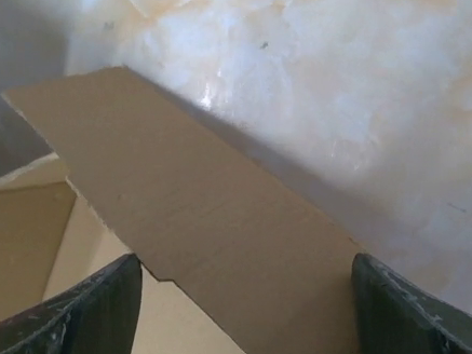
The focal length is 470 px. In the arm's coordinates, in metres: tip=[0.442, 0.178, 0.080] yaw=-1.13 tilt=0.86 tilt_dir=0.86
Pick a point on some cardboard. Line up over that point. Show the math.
Cardboard: at (228, 235)
Spot straight below the gripper: (246, 264)
Error right in the image: about -0.008 m
Error up in the image: about 0.008 m
Image right, in the arm's axes = (cos(yaw), sin(yaw)) = (cos(-1.13), sin(-1.13)) = (0.427, -0.904)
Image up, in the arm's axes = (-sin(yaw), cos(yaw)) = (0.904, 0.427)
Move = error right * image right + error up * image up = -0.008 * (0.427, -0.904) + 0.008 * (0.904, 0.427) = (0.004, 0.011) m
New position = tip + move = (0.442, 0.178) + (0.004, 0.011) = (0.446, 0.189) m
Distance to move = sqrt(0.004^2 + 0.011^2) = 0.012 m
Lined up to begin with (within 0.02 m)? 0.012 < 0.02, so yes
